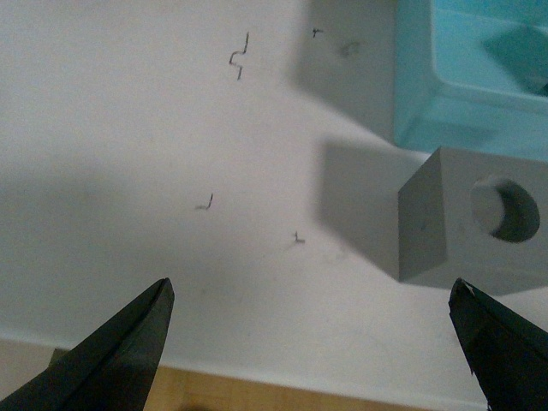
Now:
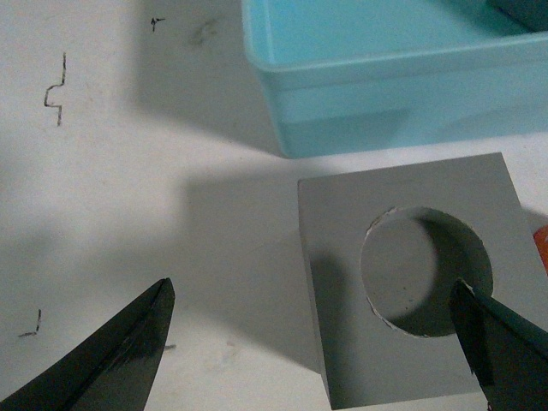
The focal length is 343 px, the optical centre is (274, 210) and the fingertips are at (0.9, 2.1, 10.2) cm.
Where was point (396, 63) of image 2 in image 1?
[508, 98]
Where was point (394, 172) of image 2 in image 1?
[493, 157]
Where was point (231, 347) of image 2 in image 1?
[342, 251]
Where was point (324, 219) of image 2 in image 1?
[452, 171]
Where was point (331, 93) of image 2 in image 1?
[463, 107]
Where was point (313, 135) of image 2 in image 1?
[432, 132]
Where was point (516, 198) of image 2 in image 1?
out of view
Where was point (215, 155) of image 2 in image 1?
[347, 130]
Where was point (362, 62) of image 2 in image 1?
[491, 91]
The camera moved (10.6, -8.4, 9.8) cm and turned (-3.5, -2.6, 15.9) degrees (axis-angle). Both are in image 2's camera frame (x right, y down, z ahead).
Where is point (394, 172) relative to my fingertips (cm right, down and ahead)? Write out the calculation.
Match in image 1: (493, 157)
Lens distortion: small
Corrected for the turn = (493, 157) rotated by (3.5, 2.6, -15.9) degrees = (492, 70)
Shift in y = 70 - 172 = -102 px
Pixels from centre = 70 - 210 = -140 px
Depth = (focal length * move down - pixels from centre * move ahead) / shift = (343 * (-8.4) - (-140) * 9.8) / (-102) = (-2881.2 - (-1372)) / (-102) = -1509.2 / (-102) = 14.8 cm
Right of the camera = (x - centre x) * depth / focal length = (394 - 274) * 14.8 / 343 = 5.2 cm
Down from the camera = (y - centre y) * depth / focal length = (172 - 210) * 14.8 / 343 = -1.6 cm
Offset = (right, down, depth) - fingertips = (5.2, -1.6, 14.8) - (0.9, 2.1, 10.2) = (4.3, -3.7, 4.6) cm
Between the fingers? no
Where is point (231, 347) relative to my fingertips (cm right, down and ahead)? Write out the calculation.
Match in image 1: (342, 251)
Lens distortion: small
Corrected for the turn = (342, 251) rotated by (3.5, 2.6, -15.9) degrees = (364, 208)
Shift in y = 208 - 347 = -139 px
Pixels from centre = 208 - 210 = -2 px
Depth = (focal length * move down - pixels from centre * move ahead) / shift = (343 * (-8.4) - (-2) * 9.8) / (-139) = (-2881.2 - (-19.6)) / (-139) = -2861.6 / (-139) = 20.6 cm
Right of the camera = (x - centre x) * depth / focal length = (231 - 274) * 20.6 / 343 = -2.6 cm
Down from the camera = (y - centre y) * depth / focal length = (347 - 210) * 20.6 / 343 = 8.2 cm
Offset = (right, down, depth) - fingertips = (-2.6, 8.2, 20.6) - (0.9, 2.1, 10.2) = (-3.5, 6.1, 10.4) cm
Between the fingers? no
